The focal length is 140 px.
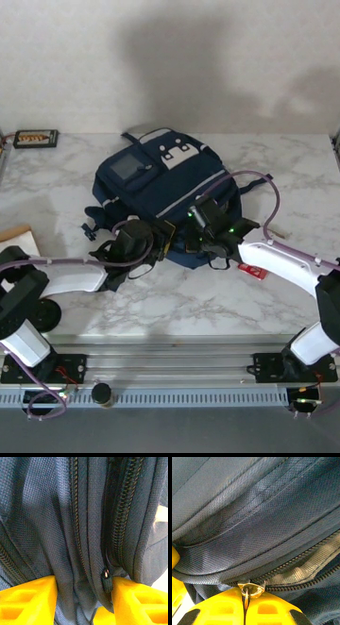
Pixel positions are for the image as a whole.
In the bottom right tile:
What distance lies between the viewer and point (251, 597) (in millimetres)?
74

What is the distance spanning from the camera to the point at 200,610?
0.061m

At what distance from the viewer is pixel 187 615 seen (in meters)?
0.057

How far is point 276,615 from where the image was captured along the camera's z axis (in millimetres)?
61

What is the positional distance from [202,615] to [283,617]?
3.5 centimetres

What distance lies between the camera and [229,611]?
67mm

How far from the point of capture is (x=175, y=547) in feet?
0.292

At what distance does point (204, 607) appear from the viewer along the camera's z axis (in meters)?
0.064

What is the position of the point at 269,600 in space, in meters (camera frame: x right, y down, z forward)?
(0.007, 0.032, 0.073)

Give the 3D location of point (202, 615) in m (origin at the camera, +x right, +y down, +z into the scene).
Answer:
(-0.023, 0.032, 0.058)

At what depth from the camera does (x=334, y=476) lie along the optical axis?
2.70 inches

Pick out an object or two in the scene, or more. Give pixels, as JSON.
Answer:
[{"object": "zipper", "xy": [300, 587]}]

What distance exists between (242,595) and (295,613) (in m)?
0.029
